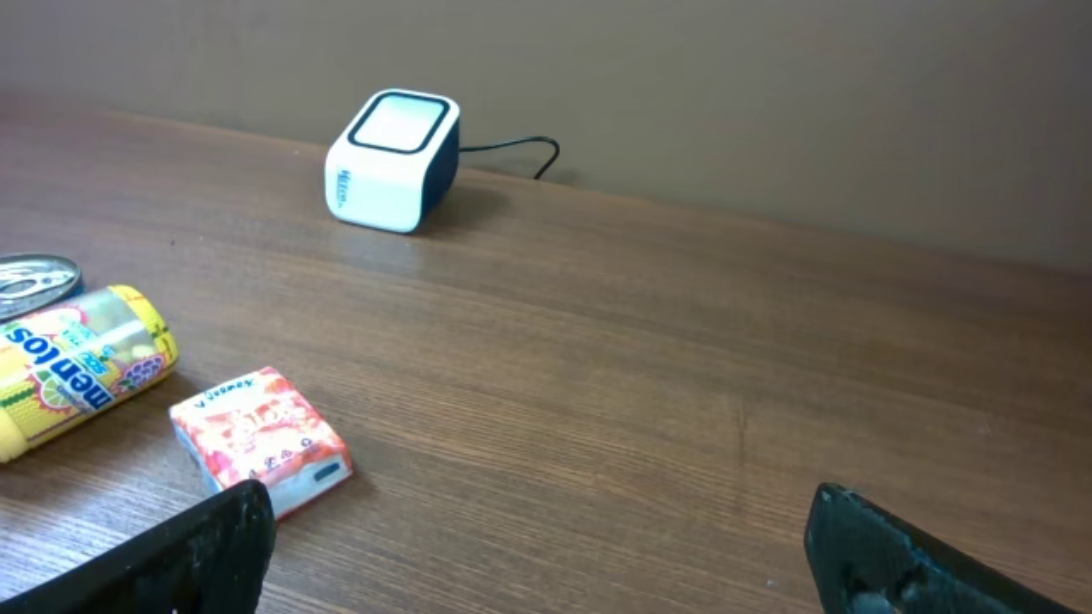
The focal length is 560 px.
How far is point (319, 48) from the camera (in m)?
0.592
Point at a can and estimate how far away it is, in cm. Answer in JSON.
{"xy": [40, 275], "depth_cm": 33.1}
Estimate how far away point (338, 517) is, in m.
0.254
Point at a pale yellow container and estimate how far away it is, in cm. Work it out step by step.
Pixel: (89, 350)
Endpoints: (43, 311), (94, 413)
Size in pixels = sqrt((94 - 43)**2 + (413 - 311)**2) = 114 px
Real size ~ 5.5 cm
Distance = focal length * real size / size in pixels = 560 * 5.5 / 114 = 27.0 cm
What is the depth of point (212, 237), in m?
0.448
